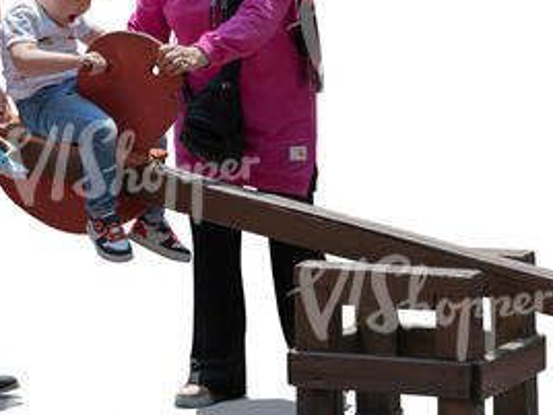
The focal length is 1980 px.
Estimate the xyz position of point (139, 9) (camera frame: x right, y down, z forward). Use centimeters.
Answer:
(-47, -67, 672)

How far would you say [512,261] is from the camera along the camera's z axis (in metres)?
6.03

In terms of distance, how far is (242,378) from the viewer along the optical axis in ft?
22.6

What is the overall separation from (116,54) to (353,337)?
1.20 metres

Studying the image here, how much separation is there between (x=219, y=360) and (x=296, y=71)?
103cm

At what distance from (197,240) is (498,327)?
1.26 meters

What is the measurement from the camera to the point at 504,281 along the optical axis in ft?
19.5

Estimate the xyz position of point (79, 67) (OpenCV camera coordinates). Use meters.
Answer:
(-0.62, -0.44, 6.26)

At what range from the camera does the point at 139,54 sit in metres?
6.29

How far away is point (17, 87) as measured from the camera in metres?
6.36

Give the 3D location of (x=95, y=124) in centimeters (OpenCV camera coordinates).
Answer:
(-57, -26, 626)

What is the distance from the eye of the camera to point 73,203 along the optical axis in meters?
6.40

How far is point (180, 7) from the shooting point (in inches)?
259

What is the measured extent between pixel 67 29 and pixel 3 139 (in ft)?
1.33

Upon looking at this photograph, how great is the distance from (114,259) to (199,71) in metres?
0.74

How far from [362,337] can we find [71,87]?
1271 mm

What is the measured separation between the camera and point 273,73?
6.56 m

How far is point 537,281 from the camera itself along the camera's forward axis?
5.91m
